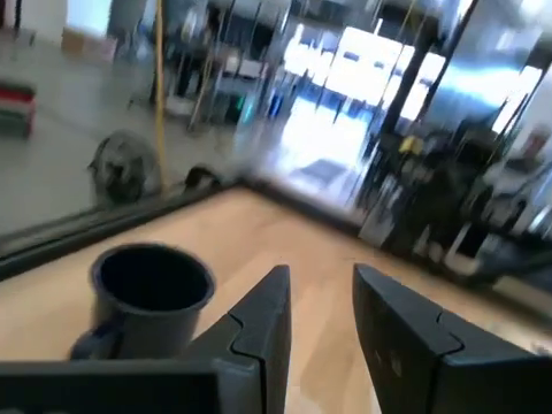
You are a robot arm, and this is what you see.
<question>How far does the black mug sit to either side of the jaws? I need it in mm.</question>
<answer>141 millimeters to the left</answer>
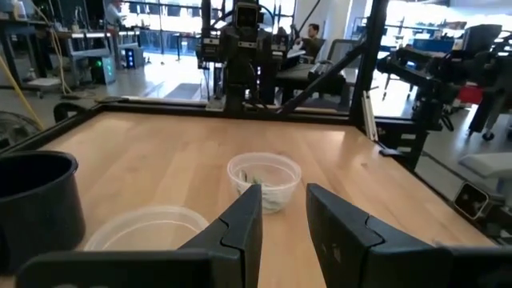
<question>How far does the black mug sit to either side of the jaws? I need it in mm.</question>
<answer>216 millimeters to the left</answer>
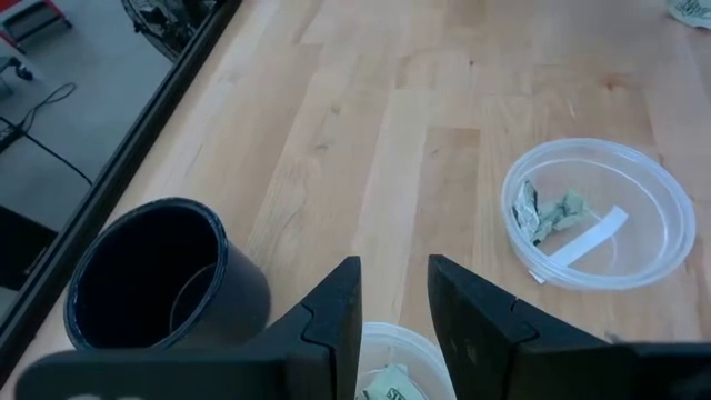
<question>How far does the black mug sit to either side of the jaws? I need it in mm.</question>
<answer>160 millimeters to the left</answer>
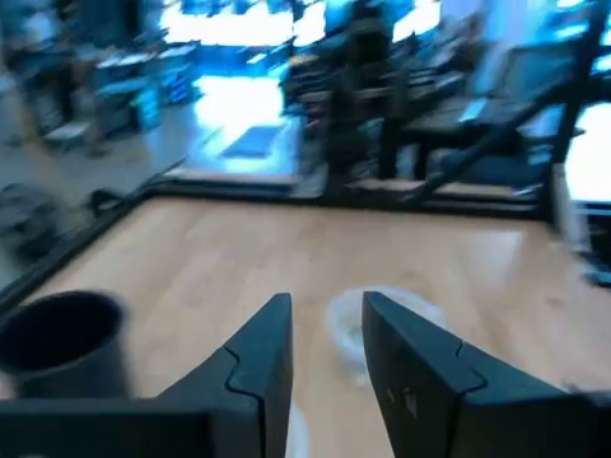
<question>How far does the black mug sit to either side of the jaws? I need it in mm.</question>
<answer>213 millimeters to the left</answer>
